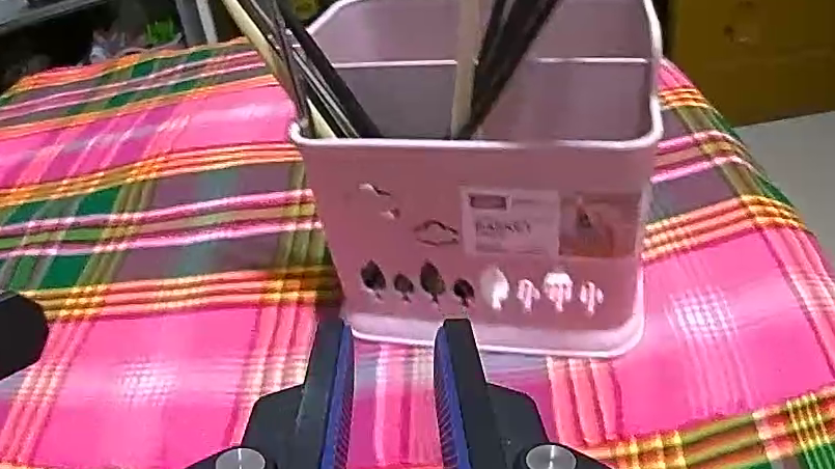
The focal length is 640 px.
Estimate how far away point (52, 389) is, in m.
0.298
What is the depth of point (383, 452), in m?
0.245
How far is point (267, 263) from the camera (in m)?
0.365
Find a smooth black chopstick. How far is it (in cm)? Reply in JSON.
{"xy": [337, 85], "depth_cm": 27.3}
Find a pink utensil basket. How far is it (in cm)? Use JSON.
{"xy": [516, 225], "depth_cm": 24.6}
